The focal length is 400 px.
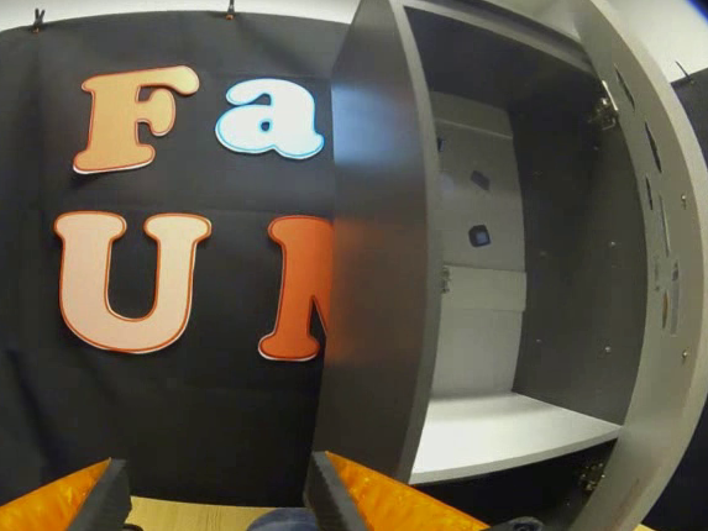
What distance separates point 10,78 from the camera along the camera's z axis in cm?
58.3

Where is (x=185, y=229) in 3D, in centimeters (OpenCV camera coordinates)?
(-31.2, -8.1, 69.1)

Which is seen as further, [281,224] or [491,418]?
[281,224]

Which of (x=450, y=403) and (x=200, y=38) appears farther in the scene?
(x=200, y=38)

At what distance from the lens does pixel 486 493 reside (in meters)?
0.583

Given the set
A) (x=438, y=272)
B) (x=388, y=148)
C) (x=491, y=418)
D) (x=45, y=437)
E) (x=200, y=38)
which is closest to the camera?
(x=438, y=272)

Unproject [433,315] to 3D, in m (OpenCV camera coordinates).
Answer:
(0.064, 0.043, 0.309)

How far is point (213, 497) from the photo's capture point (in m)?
0.650

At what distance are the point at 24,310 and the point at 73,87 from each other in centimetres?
60.1

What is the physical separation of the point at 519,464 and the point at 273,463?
0.521m

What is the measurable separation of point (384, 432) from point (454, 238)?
0.413 meters

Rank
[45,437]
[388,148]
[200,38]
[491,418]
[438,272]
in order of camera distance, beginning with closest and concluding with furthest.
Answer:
[438,272]
[388,148]
[491,418]
[45,437]
[200,38]

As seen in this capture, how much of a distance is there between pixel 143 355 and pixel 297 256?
0.363 m

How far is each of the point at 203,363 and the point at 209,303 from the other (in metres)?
0.132

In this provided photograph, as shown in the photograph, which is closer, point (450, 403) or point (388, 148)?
point (388, 148)

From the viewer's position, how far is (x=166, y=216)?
0.682 meters

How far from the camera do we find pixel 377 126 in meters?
0.442

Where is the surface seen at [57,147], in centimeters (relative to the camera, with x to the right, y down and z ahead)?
(-59.9, -30.7, 62.8)

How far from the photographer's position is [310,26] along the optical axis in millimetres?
895

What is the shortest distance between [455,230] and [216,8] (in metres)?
0.888

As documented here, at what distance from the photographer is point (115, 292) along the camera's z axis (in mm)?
635

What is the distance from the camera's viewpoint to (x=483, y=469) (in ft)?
1.109

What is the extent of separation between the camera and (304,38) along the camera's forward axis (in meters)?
0.877
